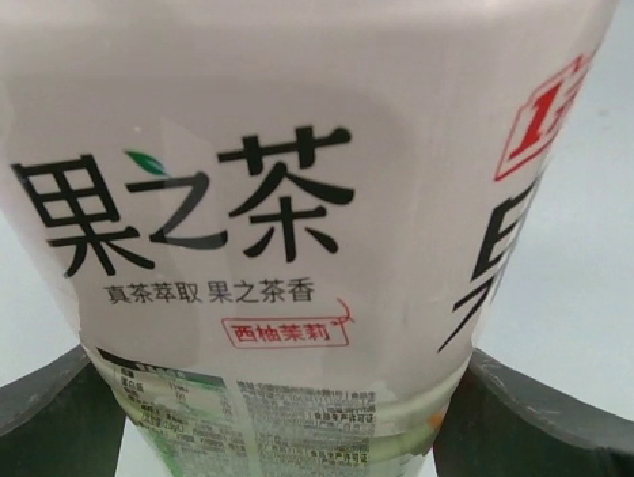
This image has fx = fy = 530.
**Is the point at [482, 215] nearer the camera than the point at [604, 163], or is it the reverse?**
point at [482, 215]

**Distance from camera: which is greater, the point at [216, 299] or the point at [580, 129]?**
point at [580, 129]

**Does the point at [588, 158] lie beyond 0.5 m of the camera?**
No

